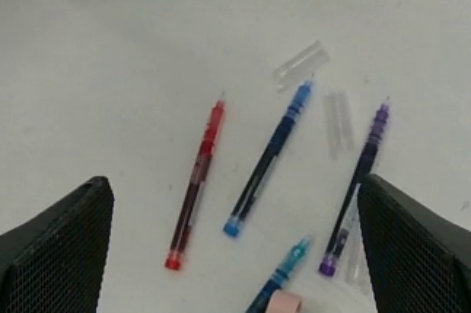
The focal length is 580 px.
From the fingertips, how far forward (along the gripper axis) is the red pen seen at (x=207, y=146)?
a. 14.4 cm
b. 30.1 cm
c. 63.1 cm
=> a.
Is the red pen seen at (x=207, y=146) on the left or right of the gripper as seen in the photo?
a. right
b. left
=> b.
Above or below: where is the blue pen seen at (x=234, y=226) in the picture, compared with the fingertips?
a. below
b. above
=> a.
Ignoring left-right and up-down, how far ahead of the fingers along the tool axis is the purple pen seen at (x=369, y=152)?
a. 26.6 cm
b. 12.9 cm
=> b.
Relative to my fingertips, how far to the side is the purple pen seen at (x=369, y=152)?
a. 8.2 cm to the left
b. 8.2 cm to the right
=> b.
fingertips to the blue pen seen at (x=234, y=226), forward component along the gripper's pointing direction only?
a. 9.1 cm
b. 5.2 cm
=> a.
